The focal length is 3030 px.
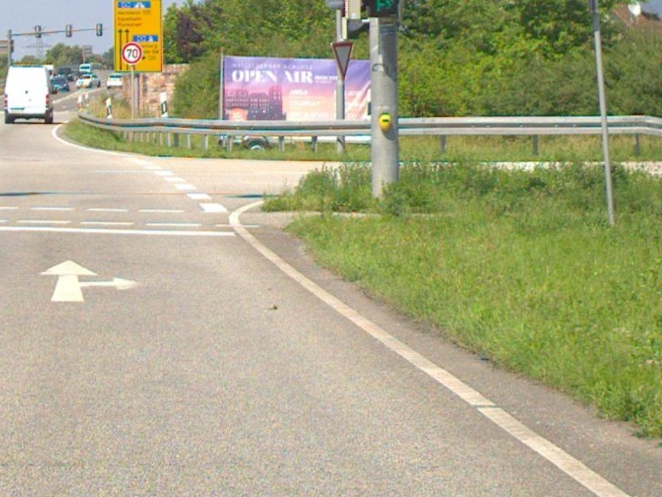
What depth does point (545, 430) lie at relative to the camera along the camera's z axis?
556 inches

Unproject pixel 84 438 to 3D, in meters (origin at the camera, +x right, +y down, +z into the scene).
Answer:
(-1.09, 0.84, 13.45)

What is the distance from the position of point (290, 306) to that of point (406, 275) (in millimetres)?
2250

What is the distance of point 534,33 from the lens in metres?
74.6

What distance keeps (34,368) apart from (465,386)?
2.51 m

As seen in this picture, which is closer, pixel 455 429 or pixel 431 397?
pixel 455 429

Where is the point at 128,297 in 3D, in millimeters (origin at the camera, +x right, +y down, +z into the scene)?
(-1508, 361, 22606)

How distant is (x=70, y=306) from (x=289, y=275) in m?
4.26

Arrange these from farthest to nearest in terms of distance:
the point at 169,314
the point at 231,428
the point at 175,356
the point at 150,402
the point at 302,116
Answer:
the point at 302,116
the point at 169,314
the point at 175,356
the point at 150,402
the point at 231,428

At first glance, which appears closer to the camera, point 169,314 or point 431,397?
point 431,397

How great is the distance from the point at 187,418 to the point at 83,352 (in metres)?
3.76

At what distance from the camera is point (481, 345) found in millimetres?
18429

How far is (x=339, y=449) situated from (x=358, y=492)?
54.4 inches

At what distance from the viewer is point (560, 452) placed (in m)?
13.3

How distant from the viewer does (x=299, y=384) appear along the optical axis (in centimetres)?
1623

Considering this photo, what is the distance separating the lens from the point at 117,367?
17.1 meters

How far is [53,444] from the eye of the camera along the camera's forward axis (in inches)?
528

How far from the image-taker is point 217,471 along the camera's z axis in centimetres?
1239

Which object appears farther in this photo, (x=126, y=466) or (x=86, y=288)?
(x=86, y=288)

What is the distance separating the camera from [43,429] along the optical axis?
546 inches

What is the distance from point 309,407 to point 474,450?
6.41ft

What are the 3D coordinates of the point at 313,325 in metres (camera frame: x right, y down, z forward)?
(-0.11, 0.50, 20.13)

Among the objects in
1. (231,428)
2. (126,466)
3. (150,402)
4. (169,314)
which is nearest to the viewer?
(126,466)
